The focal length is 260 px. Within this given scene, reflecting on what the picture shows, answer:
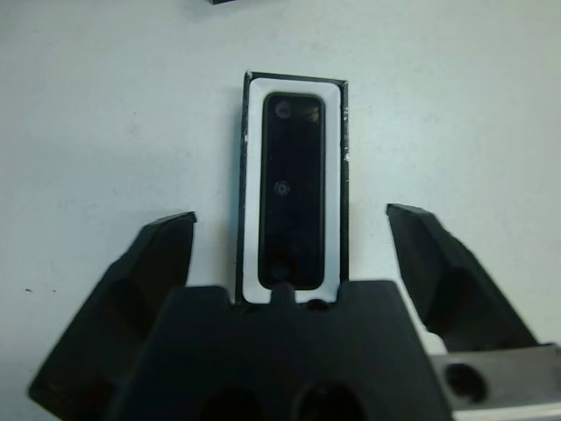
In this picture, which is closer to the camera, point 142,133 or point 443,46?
point 142,133

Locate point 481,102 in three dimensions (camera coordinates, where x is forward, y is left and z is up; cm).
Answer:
(15.7, -11.7, 7.5)

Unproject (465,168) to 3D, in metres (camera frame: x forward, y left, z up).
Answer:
(0.151, -0.103, 0.033)

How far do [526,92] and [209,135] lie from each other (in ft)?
0.65

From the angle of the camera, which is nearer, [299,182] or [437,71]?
[299,182]

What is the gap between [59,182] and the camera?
0.12 metres

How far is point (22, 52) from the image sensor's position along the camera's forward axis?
0.13 metres

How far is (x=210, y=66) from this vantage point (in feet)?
0.45

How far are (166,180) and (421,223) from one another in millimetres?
116

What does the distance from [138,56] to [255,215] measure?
0.11 m

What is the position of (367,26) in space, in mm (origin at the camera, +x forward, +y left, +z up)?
(152, -46, 117)

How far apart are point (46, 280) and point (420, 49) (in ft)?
0.77

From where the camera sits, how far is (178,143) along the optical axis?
0.13 m

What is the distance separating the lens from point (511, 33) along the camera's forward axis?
0.17 meters

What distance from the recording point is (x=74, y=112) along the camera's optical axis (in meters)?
0.13

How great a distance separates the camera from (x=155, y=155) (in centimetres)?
13.0

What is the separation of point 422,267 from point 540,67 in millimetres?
185

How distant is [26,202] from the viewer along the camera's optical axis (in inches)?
4.74

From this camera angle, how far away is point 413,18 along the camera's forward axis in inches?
6.17

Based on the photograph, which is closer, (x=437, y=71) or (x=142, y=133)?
(x=142, y=133)

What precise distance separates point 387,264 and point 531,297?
0.09m
